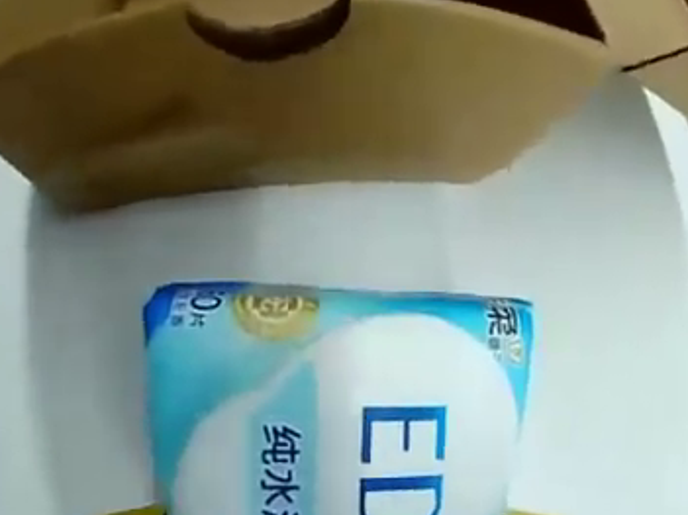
For the log: distance between pixel column 455, row 192 and pixel column 281, row 467? Report lengths in millimeters. Answer: 125
From the camera, how far is pixel column 271, row 106? Report lengths in millimeters. Answer: 99
How far apart, point to point, are pixel column 259, row 124 and pixel column 389, row 163? Report lengths in millimeters. Answer: 50
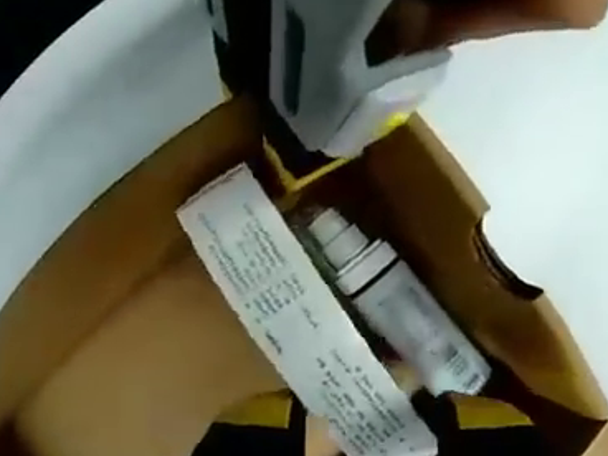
For the log: distance between pixel column 119, row 189 and pixel column 164, row 137? Report lengths in millimeters. Answer: 99
From the camera, how far is pixel column 139, row 17? Report lengths in millimeters. Answer: 194
How far apart, point to point, are pixel column 364, row 296 and pixel column 95, row 95? Report lengths in millimeters. Answer: 204
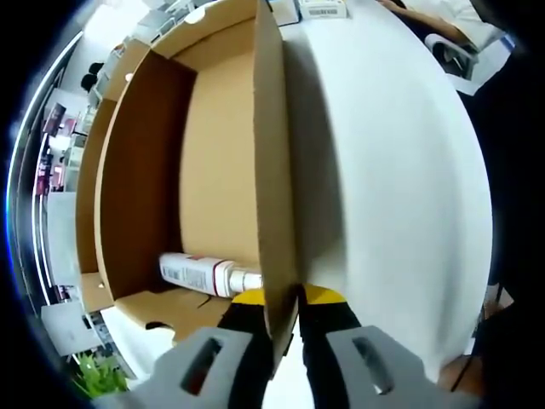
For the log: distance between pixel column 342, row 308 and pixel column 311, row 250? Report lengths in millimeters. Answer: 71
From the camera, how far is pixel column 311, row 250? Report lengths in millimeters. Answer: 143
How far apart, point to point, are pixel column 314, row 305 and pixel column 163, row 324? Report lengths in millimeters. Answer: 103
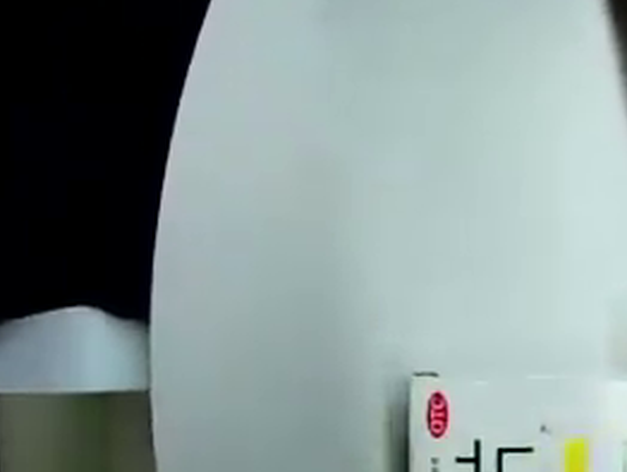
For the log: distance between pixel column 510, row 449 and pixel column 458, row 298? Report lengths in millimeters. Answer: 55
From the camera, how far is pixel column 441, row 331? Report lengths in millimeters. Answer: 139
How far apart, point to point, are pixel column 350, row 104 and pixel column 503, row 408? Report lengths in millimeters. Answer: 119
